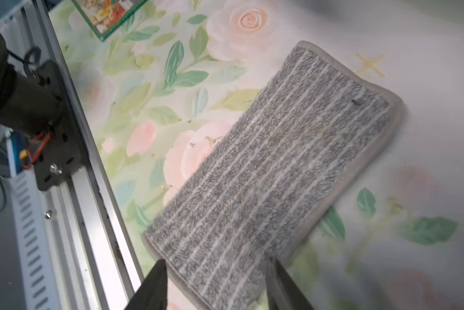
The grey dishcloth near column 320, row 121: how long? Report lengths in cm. 24.6
